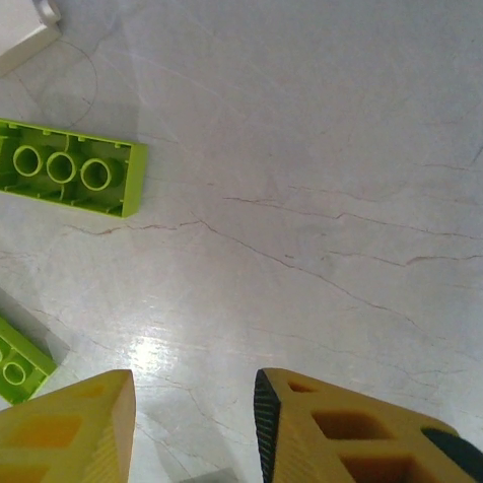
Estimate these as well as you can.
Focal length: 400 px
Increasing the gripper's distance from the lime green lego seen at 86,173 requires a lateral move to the right.
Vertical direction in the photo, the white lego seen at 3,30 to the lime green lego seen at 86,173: down.
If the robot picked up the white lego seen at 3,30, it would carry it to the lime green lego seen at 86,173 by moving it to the right in the frame.
